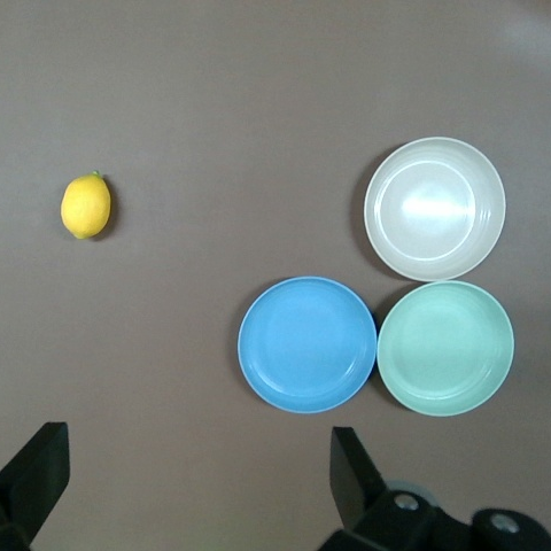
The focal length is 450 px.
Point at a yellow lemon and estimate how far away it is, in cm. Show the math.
Pixel: (86, 207)
Opposite edges: (76, 179), (97, 235)
Size in pixels = sqrt((97 - 76)**2 + (235 - 179)**2) = 60 px
Actual size ~ 7.7 cm
Distance = focal length * actual size / size in pixels = 450 * 7.7 / 60 = 57.8 cm
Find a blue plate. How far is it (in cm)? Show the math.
Pixel: (308, 343)
Opposite edges: (238, 345), (377, 345)
Size in pixels = 377 - 238 = 139 px
Actual size ~ 19.7 cm
Distance = focal length * actual size / size in pixels = 450 * 19.7 / 139 = 63.8 cm
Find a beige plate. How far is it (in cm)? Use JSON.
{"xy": [436, 207], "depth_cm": 62.8}
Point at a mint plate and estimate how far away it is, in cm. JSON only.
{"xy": [445, 348], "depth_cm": 64.8}
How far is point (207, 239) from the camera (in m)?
0.638
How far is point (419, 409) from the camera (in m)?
0.643
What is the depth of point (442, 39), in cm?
61.3
